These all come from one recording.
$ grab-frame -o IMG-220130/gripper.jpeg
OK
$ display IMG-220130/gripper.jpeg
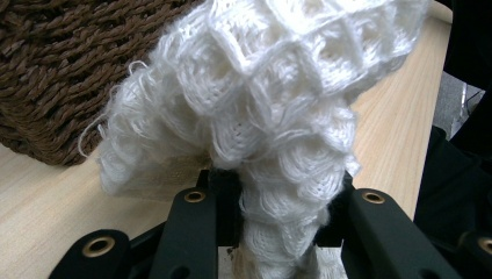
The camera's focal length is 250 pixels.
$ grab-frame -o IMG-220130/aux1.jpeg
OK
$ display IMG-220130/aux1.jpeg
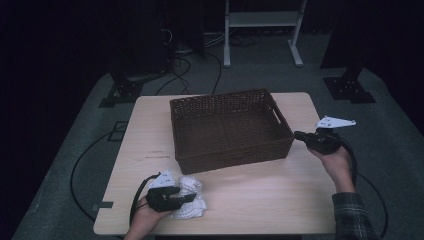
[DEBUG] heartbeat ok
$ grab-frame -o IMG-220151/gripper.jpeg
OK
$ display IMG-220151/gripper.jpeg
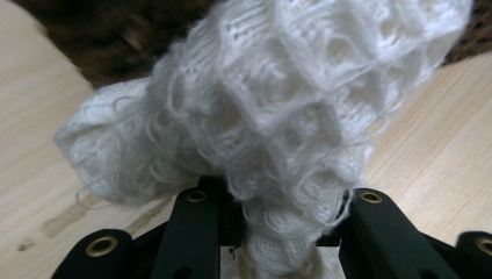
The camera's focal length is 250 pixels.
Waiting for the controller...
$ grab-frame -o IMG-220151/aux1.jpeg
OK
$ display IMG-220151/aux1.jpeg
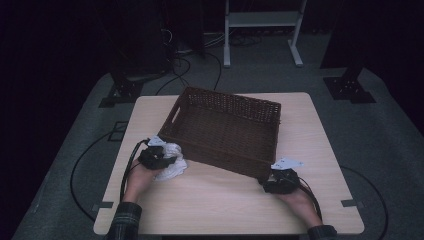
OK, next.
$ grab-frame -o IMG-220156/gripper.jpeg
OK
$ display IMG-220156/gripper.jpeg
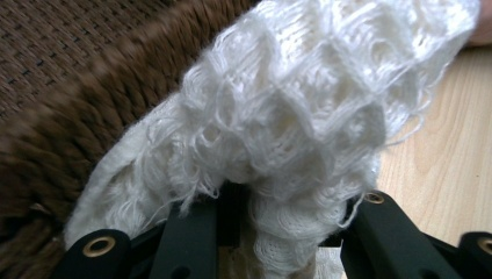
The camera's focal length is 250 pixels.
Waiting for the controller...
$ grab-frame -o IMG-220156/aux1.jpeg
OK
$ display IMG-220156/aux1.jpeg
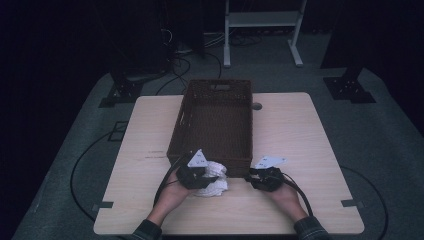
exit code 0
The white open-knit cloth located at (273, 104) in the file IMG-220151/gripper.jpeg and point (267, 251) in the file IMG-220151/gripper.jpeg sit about 4cm from each other.
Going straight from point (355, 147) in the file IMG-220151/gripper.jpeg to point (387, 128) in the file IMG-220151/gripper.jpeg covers 10cm.
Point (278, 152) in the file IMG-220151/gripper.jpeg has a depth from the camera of 6cm.
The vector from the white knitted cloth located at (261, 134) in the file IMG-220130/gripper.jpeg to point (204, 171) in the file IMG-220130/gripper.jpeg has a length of 4cm.
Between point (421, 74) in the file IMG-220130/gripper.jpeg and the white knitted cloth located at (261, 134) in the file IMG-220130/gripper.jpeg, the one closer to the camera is the white knitted cloth located at (261, 134) in the file IMG-220130/gripper.jpeg.
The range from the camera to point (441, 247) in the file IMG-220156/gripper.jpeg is 6cm.
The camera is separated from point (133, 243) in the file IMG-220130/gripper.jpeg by 6cm.
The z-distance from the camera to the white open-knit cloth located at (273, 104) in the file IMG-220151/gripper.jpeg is 6cm.
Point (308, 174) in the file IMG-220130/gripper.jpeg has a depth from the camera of 6cm.
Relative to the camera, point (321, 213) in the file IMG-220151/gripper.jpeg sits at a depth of 7cm.
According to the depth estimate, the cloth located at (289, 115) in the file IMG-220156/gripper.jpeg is 6cm from the camera.
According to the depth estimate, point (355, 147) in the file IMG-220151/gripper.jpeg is 6cm from the camera.
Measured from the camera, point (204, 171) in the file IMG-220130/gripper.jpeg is 9cm away.
